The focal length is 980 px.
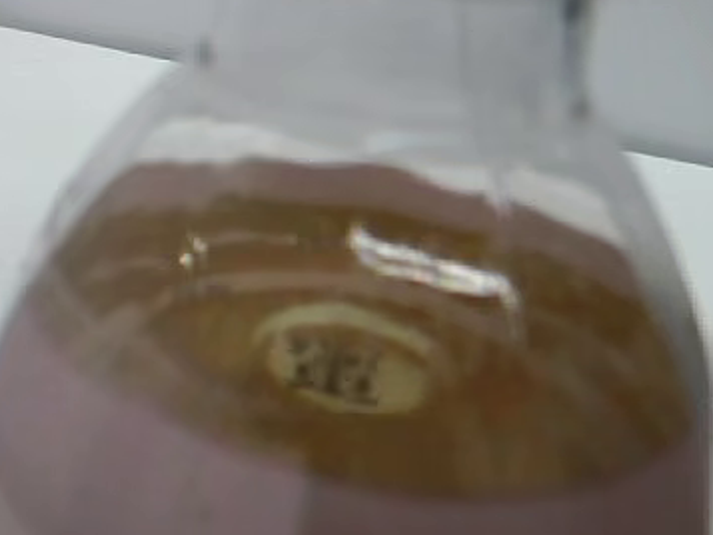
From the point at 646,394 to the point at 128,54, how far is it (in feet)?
1.199

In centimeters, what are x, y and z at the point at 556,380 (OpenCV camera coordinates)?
(6.4, 3.6, 31.8)

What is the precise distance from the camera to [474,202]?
1.385 feet

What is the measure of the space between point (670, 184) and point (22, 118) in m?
0.304

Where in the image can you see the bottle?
[334, 518]

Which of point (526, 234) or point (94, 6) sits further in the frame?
point (94, 6)

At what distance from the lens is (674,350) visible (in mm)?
340

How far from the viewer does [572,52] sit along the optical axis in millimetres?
523

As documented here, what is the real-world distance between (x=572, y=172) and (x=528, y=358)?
0.167 meters

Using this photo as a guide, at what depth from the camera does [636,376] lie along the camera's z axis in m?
0.325

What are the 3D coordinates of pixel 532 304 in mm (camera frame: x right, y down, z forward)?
(63, 13, 357)

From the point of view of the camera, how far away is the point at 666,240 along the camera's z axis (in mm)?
415

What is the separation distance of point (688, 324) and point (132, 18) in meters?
0.368

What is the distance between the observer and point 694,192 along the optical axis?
47.0 centimetres

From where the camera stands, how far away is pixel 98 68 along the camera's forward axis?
0.525 meters

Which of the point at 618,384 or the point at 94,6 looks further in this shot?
the point at 94,6

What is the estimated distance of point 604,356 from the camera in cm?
33.3
